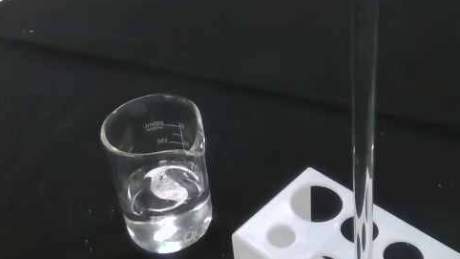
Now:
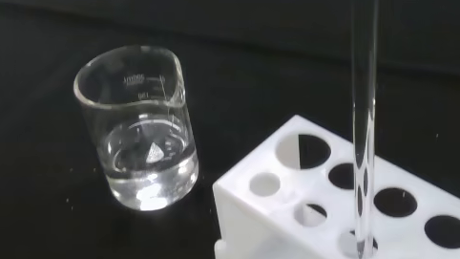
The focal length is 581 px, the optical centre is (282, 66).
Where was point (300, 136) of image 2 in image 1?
[312, 187]
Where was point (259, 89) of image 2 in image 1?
[268, 133]
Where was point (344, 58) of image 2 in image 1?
[350, 105]
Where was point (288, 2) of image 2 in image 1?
[297, 47]
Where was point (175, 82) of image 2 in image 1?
[195, 130]
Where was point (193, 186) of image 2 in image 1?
[206, 230]
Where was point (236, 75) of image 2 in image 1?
[246, 119]
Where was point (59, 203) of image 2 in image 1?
[78, 243]
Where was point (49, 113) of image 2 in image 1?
[67, 152]
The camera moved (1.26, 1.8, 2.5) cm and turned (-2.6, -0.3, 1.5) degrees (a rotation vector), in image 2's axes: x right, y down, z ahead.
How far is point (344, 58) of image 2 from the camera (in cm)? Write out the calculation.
In image 1: (350, 105)
Lens distortion: small
Corrected for the turn = (350, 105) rotated by (2.6, 0.3, -1.5) degrees = (354, 77)
Shift in y = 77 − 58 = 19 px
Pixels from centre = 77 − 66 = 11 px
Depth = (focal length × move down − pixels from centre × move ahead) ÷ shift = (581 × 1.8 − 11 × 2.5) ÷ 19 = (1045.8 − 27.5) ÷ 19 = 1018.3 ÷ 19 = 53.6 cm
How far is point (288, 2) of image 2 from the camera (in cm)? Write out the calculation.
In image 1: (297, 47)
Lens distortion: small
Corrected for the turn = (297, 47) rotated by (2.6, 0.3, -1.5) degrees = (299, 20)
Shift in y = 20 − 2 = 18 px
Pixels from centre = 20 − 66 = -46 px
Depth = (focal length × move down − pixels from centre × move ahead) ÷ shift = (581 × 1.8 − (-46) × 2.5) ÷ 18 = (1045.8 − (-115)) ÷ 18 = 1160.8 ÷ 18 = 64.5 cm
